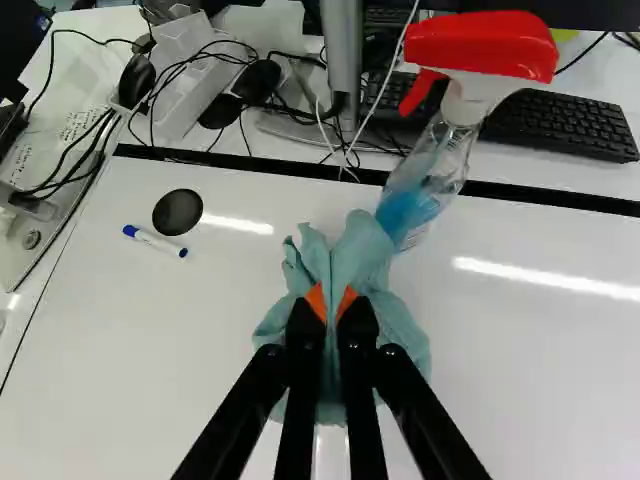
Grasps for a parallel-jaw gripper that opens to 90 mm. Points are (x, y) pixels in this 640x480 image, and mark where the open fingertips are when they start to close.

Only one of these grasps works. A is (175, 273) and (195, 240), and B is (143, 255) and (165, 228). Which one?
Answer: B

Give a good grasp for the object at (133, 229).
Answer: [[150, 252], [162, 232]]

